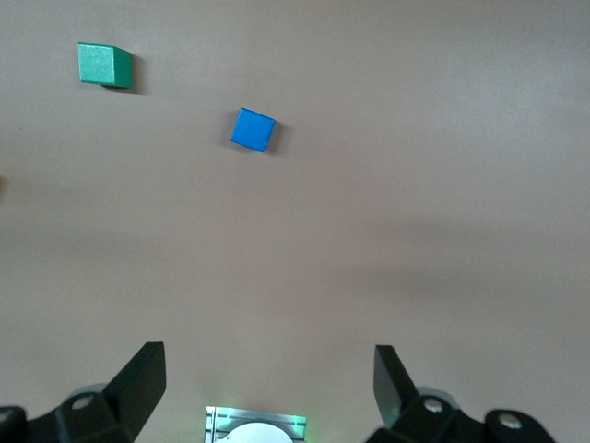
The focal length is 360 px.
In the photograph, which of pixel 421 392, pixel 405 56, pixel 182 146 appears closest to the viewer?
pixel 405 56

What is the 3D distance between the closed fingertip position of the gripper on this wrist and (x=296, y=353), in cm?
52.6

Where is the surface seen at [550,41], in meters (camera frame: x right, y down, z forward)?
(0.370, -0.265, 0.516)

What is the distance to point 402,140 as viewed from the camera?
55.4cm

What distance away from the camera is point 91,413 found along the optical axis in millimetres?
101

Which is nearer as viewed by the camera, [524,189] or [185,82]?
[185,82]

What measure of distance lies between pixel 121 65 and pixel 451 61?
47.7cm

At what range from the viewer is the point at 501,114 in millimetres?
544

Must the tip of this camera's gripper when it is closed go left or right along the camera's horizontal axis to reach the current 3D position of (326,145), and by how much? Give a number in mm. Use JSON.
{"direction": "right", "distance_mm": 57}

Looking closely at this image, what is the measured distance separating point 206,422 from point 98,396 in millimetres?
696

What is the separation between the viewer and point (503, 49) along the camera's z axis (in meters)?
0.52

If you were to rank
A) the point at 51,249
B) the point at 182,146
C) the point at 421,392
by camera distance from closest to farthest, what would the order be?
the point at 182,146 < the point at 51,249 < the point at 421,392

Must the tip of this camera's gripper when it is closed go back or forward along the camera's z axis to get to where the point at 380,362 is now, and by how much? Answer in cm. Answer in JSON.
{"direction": "back", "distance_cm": 2.7}

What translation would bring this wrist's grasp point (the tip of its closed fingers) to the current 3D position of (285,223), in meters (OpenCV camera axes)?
(-0.009, -0.058, 0.427)

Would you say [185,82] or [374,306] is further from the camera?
[374,306]

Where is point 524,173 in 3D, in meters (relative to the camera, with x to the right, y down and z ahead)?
(0.364, -0.079, 0.568)

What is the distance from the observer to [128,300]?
63.0 centimetres

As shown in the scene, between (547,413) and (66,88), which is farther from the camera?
(547,413)

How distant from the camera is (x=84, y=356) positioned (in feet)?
2.17

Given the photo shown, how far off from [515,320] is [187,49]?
713 millimetres

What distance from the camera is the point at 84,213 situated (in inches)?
23.11

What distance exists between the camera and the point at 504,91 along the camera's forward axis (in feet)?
1.75

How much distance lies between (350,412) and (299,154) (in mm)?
506

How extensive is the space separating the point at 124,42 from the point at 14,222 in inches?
13.85

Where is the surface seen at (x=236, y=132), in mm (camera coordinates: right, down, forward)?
(-86, -128, 506)

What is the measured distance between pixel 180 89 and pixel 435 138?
0.40 meters

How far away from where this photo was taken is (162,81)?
0.53 m
